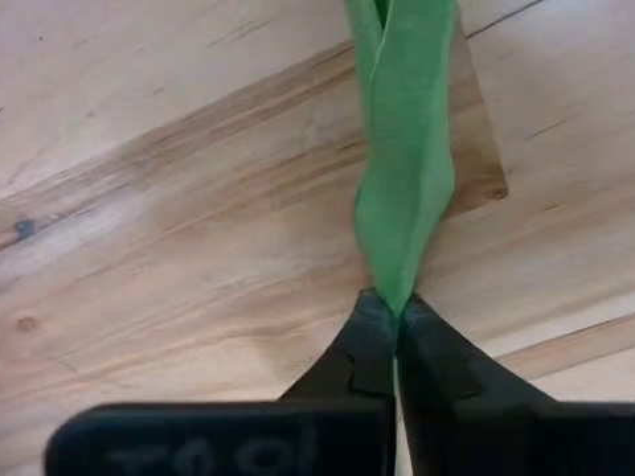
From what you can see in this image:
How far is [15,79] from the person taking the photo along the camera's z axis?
8.8cm

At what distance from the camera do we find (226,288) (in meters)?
0.106

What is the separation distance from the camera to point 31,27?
83mm

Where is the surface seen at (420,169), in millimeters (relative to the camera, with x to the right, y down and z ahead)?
(21, -14, 86)

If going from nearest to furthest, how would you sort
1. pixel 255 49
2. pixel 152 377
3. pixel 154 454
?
pixel 154 454 < pixel 255 49 < pixel 152 377

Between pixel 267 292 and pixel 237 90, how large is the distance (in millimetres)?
47

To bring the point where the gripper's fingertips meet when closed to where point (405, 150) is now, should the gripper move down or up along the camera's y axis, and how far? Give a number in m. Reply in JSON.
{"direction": "up", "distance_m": 0.038}

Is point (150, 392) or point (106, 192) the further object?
point (150, 392)

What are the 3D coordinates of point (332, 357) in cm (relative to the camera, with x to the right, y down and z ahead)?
(0.3, 2.0, 7.1)

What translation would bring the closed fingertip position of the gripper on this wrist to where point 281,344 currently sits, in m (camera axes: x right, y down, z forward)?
(-0.030, 0.008, 0.004)

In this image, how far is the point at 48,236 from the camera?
0.338ft

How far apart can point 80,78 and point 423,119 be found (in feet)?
0.219

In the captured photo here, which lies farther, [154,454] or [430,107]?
[430,107]

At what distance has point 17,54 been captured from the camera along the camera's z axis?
3.37 inches

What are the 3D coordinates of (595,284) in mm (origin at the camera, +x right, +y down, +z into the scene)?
(67, 11, 96)

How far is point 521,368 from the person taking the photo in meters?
0.110

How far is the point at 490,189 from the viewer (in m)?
0.089

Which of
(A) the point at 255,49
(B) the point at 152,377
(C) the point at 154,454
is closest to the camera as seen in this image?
(C) the point at 154,454

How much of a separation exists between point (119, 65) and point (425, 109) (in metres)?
0.059

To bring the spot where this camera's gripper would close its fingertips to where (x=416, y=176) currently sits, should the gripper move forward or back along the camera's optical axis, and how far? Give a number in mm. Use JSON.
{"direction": "back", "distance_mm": 21}

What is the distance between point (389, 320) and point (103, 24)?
0.256ft

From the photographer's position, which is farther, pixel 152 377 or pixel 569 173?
pixel 152 377

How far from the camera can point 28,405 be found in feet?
0.429

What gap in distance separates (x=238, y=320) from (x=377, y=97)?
0.063m

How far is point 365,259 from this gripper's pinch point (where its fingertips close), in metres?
0.019

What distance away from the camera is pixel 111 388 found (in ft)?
0.408
